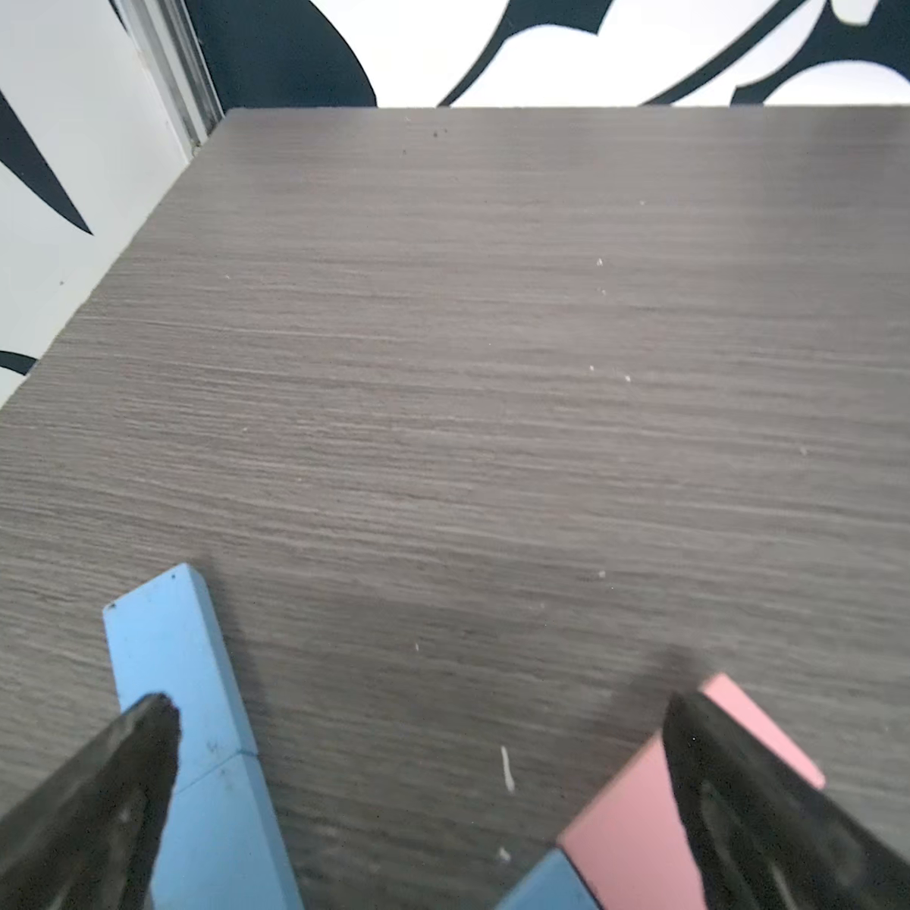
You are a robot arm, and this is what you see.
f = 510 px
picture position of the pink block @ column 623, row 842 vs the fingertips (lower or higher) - lower
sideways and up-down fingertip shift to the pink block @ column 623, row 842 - 5 centimetres right / 5 centimetres down
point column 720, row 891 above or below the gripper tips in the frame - below
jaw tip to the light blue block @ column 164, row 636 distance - 9 centimetres
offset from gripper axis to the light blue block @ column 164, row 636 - 7 centimetres left / 3 centimetres down
